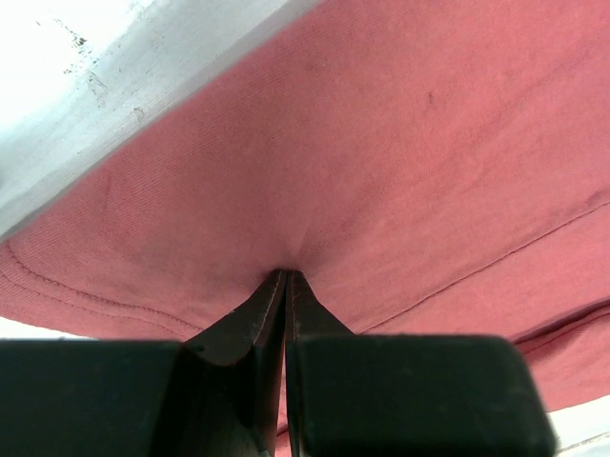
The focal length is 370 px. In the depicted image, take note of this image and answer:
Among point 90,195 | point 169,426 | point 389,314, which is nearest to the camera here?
point 169,426

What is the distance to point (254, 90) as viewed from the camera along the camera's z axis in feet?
0.347

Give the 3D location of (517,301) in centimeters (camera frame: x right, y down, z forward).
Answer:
(10.9, 3.4, 18.6)

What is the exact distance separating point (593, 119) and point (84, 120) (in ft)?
0.551

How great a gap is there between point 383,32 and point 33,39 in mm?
90

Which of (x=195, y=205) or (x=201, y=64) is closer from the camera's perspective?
(x=201, y=64)

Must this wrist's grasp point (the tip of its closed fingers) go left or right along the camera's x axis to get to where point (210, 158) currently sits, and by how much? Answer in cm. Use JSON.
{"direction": "left", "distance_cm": 2.3}

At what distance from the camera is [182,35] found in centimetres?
9.6

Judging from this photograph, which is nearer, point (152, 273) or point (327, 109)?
point (327, 109)

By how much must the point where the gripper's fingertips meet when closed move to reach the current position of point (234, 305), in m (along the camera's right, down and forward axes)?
(-0.022, 0.013, 0.007)

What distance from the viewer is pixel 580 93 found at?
4.92 inches

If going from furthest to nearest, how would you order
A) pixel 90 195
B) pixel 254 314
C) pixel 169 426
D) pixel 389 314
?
1. pixel 389 314
2. pixel 90 195
3. pixel 254 314
4. pixel 169 426

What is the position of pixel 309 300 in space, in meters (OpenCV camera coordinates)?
(0.002, 0.019, 0.107)

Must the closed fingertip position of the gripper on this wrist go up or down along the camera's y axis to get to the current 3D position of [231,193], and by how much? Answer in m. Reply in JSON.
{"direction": "up", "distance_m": 0.030}

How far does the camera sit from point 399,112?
119mm

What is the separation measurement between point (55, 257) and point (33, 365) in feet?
0.367

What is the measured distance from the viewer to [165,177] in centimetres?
11.6

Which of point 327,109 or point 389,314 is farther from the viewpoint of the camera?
point 389,314

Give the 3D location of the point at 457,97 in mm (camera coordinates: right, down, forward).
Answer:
(51, -44, 119)

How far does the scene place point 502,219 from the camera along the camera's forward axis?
15.2 cm

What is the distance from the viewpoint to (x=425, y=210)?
143mm

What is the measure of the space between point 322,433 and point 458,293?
163 millimetres

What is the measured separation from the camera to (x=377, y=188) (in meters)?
0.133

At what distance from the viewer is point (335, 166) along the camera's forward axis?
125mm

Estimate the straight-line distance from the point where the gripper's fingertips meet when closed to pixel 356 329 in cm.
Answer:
5.4

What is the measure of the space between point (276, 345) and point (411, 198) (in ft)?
0.271

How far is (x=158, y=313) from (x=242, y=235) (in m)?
0.053
